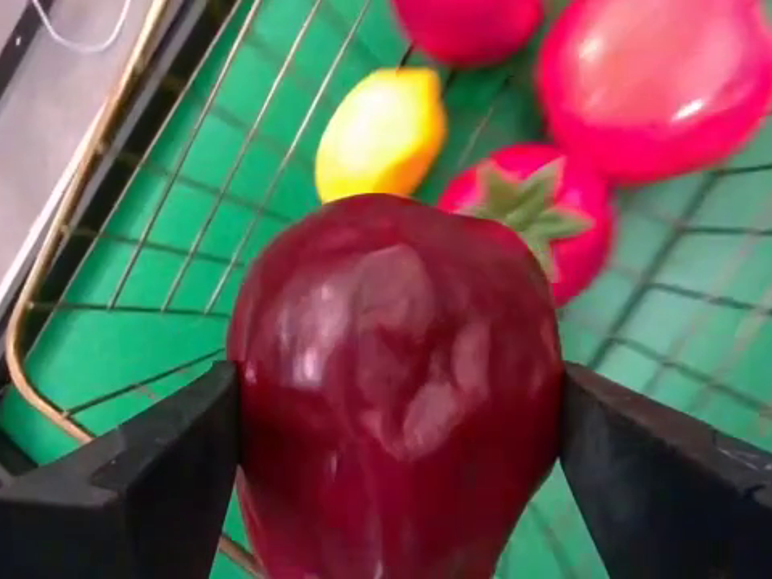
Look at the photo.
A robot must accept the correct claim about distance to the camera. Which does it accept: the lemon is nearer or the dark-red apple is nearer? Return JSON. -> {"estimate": "the dark-red apple is nearer"}
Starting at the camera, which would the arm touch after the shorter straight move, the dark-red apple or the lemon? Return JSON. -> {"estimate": "the dark-red apple"}
